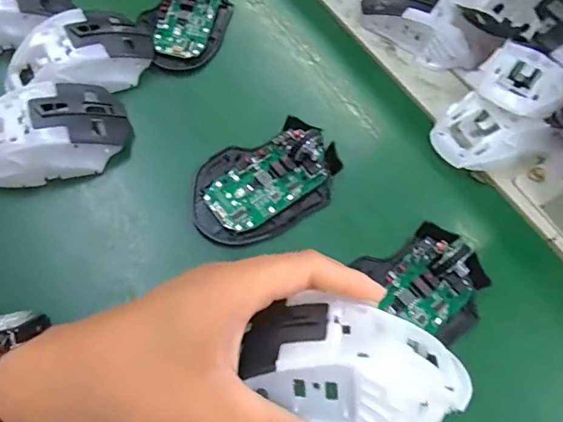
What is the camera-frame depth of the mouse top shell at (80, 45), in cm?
35.1
